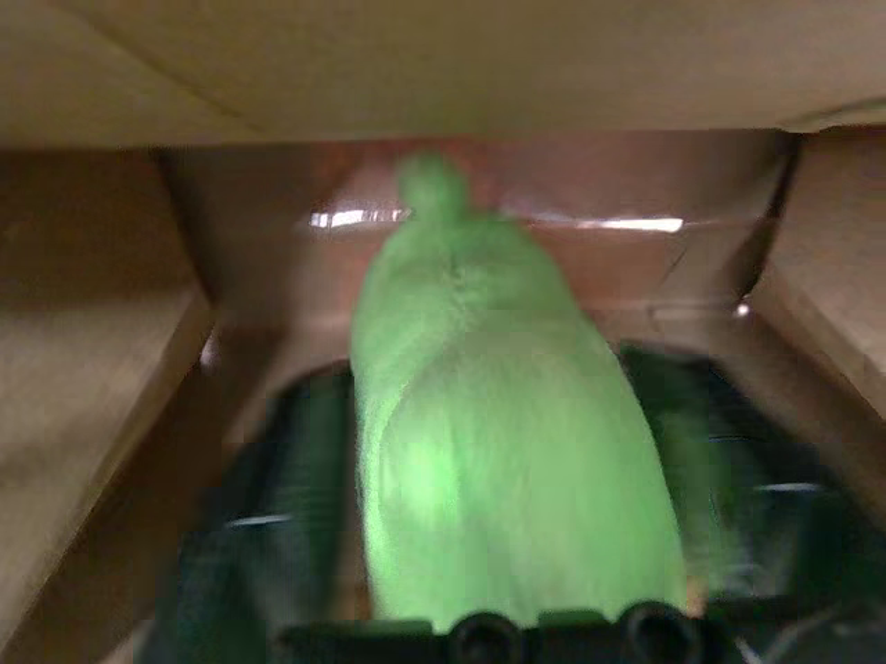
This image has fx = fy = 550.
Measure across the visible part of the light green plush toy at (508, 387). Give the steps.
True size: about 4.1 cm
Opposite edges: (357, 402), (623, 377)
Size in pixels = sqrt((623 - 357)^2 + (402 - 377)^2) = 267 px
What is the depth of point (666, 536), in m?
0.069
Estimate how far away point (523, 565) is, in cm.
6.4
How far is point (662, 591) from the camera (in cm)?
6.6
